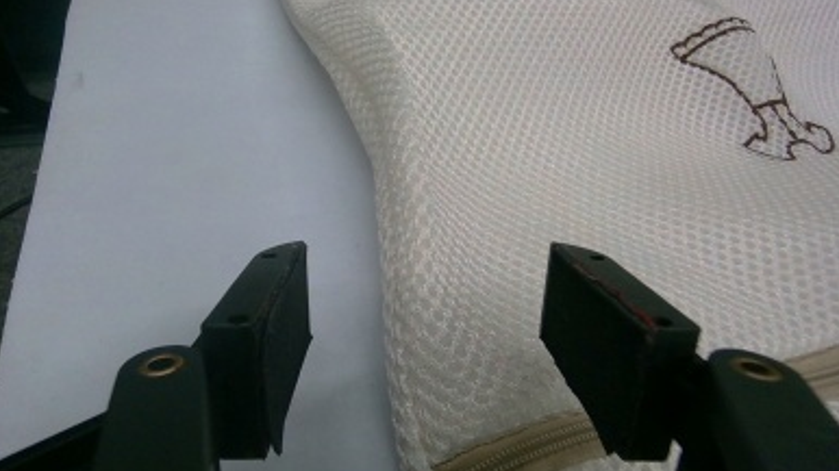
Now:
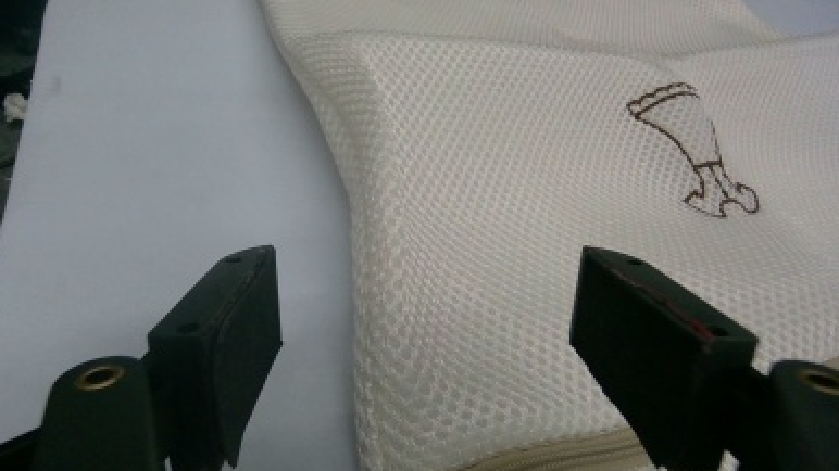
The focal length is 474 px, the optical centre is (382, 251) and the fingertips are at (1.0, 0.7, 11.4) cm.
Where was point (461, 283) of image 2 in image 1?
[496, 243]
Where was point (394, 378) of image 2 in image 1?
[426, 341]
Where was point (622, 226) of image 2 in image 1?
[674, 176]
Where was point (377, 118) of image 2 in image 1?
[395, 77]
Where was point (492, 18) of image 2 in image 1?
out of view
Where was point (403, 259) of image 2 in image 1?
[430, 217]
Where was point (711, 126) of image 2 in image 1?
[771, 63]
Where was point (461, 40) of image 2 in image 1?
out of view
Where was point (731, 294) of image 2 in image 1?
[809, 237]
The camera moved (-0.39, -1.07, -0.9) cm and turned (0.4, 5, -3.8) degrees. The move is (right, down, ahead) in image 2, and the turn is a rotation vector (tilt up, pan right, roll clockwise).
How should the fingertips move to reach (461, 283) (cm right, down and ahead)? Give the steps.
In image 1: (496, 243)
Lens distortion: small
Corrected for the turn = (496, 243) rotated by (-0.4, -5, 3.8) degrees = (453, 253)
Disparity in y = 253 - 283 = -30 px
Pixels from centre = 253 - 251 = 2 px
Depth = (focal length · move down - pixels from centre · move ahead) / disparity = (474 · (-1.07) - 2 · (-0.9)) / (-30) = (-507.18 - (-1.8)) / (-30) = -505.38 / (-30) = 16.8 cm
Right of the camera = (x - centre x) · depth / focal length = (461 - 382) · 16.8 / 474 = 2.8 cm
Down from the camera = (y - centre y) · depth / focal length = (283 - 251) · 16.8 / 474 = 1.1 cm
From the fingertips = (right, down, depth) - fingertips = (2.8, 1.1, 16.8) - (1.0, 0.7, 11.4) = (1.8, 0.4, 5.4) cm
Is that point where the fingertips would close? no
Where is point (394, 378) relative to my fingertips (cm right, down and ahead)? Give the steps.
In image 1: (426, 341)
Lens distortion: small
Corrected for the turn = (426, 341) rotated by (-0.4, -5, 3.8) degrees = (378, 345)
Disparity in y = 345 - 378 = -33 px
Pixels from centre = 345 - 251 = 94 px
Depth = (focal length · move down - pixels from centre · move ahead) / disparity = (474 · (-1.07) - 94 · (-0.9)) / (-33) = (-507.18 - (-84.6)) / (-33) = -422.58 / (-33) = 12.8 cm
Right of the camera = (x - centre x) · depth / focal length = (394 - 382) · 12.8 / 474 = 0.3 cm
Down from the camera = (y - centre y) · depth / focal length = (378 - 251) · 12.8 / 474 = 3.4 cm
From the fingertips = (right, down, depth) - fingertips = (0.3, 3.4, 12.8) - (1.0, 0.7, 11.4) = (-0.7, 2.7, 1.4) cm
Is that point where the fingertips would close? no
